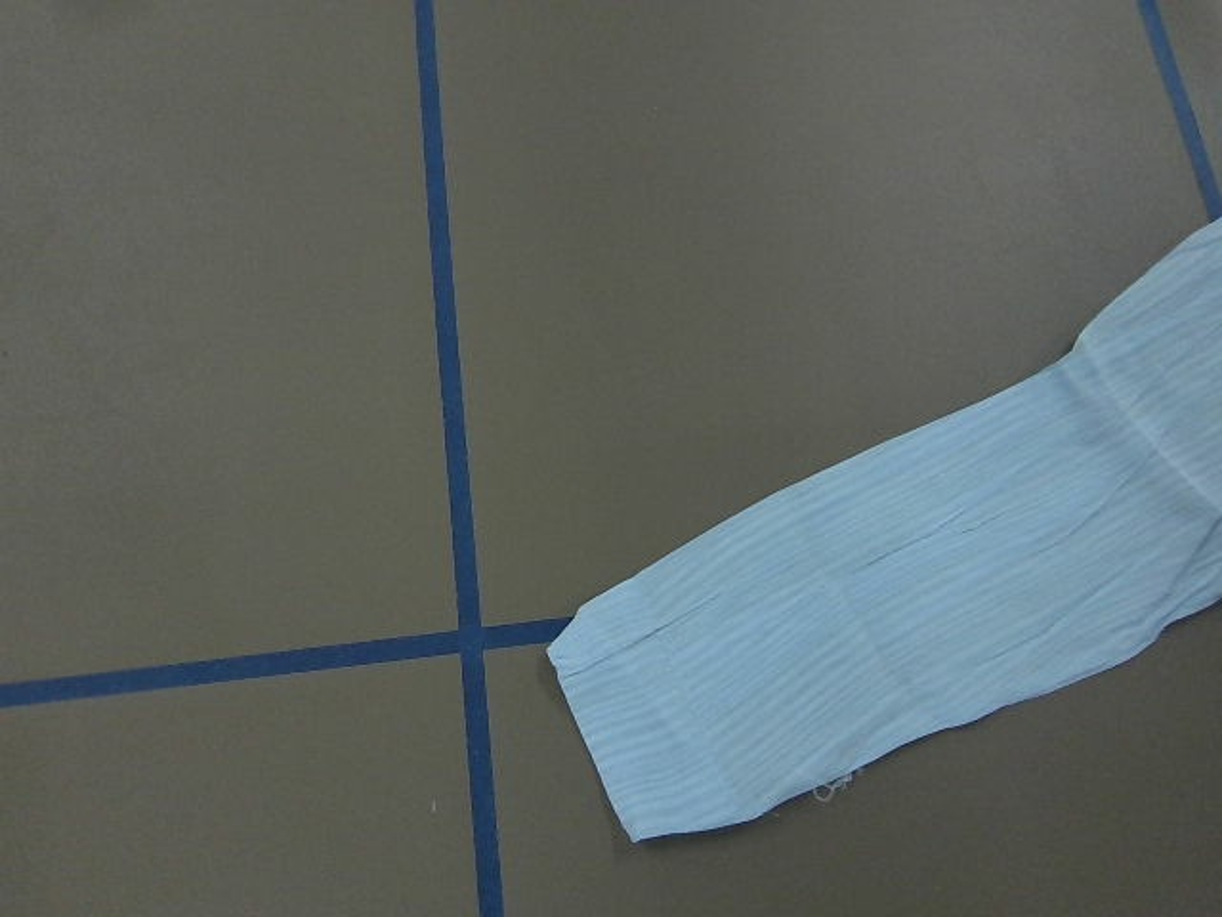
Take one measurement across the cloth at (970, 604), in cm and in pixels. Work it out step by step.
Actual size ~ 12.8 cm
Edge pixels: (875, 448), (1026, 696)
Size in pixels = sqrt((1026 - 875)**2 + (696 - 448)**2) = 290 px
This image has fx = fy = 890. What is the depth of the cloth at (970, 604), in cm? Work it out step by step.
Distance = focal length * actual size / size in pixels = 890 * 12.8 / 290 = 39.3 cm
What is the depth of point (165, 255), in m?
0.440
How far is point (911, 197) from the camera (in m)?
0.458
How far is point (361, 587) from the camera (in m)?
0.400
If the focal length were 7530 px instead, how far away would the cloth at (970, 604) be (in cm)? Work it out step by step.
Distance = focal length * actual size / size in pixels = 7530 * 12.8 / 290 = 332.4 cm
